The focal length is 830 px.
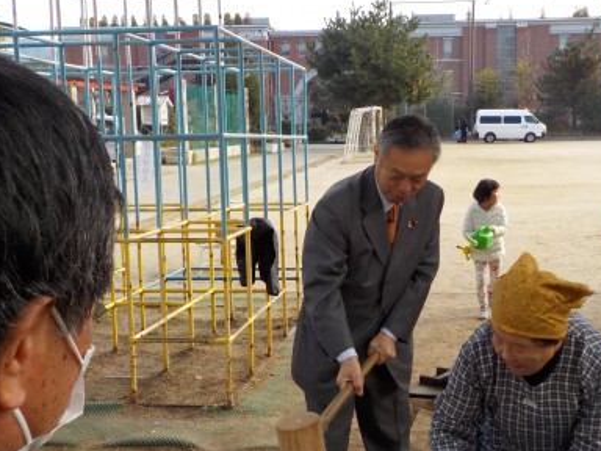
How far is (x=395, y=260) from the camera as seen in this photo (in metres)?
3.16

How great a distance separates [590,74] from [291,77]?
1749 inches

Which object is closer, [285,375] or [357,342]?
[357,342]

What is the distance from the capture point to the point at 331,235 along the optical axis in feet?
10.1

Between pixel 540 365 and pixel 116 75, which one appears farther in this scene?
pixel 116 75

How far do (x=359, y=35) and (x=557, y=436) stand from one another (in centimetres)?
3684

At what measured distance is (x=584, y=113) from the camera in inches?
1919

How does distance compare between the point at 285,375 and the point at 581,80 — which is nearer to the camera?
the point at 285,375

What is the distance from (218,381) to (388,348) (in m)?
2.78

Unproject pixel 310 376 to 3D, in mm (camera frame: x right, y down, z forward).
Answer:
(39, 576, 3139)

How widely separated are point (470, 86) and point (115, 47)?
51750 millimetres

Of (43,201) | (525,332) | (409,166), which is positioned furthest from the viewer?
(409,166)

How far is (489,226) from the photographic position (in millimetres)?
7137

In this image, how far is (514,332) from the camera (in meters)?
2.01

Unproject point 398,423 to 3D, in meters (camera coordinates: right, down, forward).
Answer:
(0.40, 0.82, 3.37)

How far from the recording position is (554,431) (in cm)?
219

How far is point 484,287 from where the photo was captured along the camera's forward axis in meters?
7.09

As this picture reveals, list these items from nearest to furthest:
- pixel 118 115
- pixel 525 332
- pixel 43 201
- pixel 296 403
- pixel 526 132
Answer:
pixel 43 201 → pixel 525 332 → pixel 296 403 → pixel 118 115 → pixel 526 132

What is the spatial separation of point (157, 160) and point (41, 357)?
623cm

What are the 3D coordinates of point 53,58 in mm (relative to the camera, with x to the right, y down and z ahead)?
(-2545, -1724, 8860)

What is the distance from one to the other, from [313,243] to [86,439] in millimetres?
2351

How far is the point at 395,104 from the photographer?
38.8 metres

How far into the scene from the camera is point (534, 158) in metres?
29.4
